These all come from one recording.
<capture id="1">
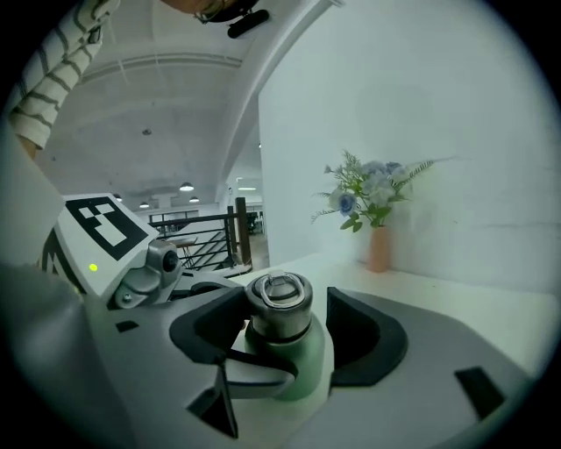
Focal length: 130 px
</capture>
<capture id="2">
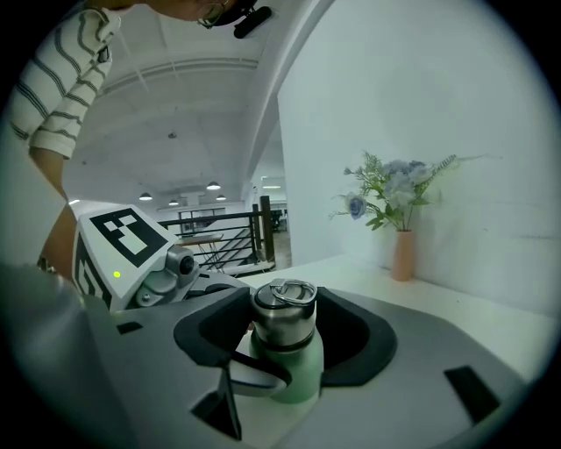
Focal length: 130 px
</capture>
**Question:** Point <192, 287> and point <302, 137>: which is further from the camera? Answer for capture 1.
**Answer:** Point <302, 137>, by depth.

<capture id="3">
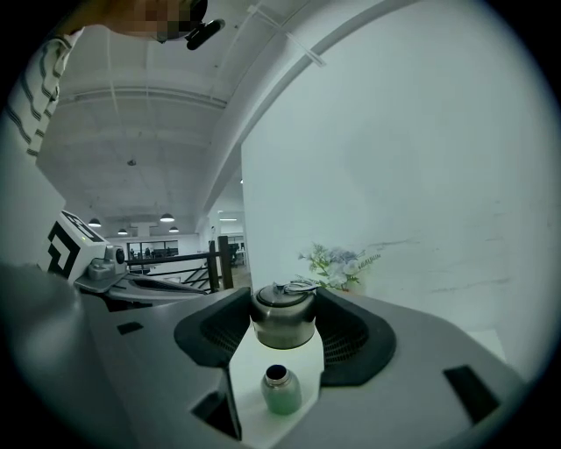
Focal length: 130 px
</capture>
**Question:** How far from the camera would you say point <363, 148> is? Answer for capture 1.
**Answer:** Approximately 34.3cm.

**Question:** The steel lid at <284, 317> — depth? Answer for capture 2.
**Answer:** It's about 7.5cm away.

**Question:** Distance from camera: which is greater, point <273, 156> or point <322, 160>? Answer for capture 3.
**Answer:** The farther one is point <273, 156>.

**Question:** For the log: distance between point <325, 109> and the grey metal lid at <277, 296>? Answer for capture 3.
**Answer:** Estimated: 72.7cm.

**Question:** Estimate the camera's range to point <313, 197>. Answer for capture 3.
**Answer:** Maybe 56.9cm.

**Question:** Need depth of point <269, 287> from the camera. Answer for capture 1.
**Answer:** About 8.6cm from the camera.

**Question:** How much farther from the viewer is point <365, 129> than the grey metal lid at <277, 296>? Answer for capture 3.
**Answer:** Depth difference is 26.6cm.

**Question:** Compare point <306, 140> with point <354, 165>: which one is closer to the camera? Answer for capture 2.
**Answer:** Point <354, 165> is nearer the lens.

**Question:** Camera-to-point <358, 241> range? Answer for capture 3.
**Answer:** Its depth is about 41.9cm.

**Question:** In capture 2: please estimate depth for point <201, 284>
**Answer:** Looks like 11.8cm.

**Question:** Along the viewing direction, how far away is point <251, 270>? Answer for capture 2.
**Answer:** Somewhere near 209.8cm.

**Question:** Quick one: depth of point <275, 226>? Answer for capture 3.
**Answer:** It's about 80.1cm away.

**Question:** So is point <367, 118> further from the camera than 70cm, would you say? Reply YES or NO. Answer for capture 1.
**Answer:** NO

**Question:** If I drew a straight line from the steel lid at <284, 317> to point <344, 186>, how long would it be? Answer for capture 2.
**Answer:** I'd say 52.0cm.

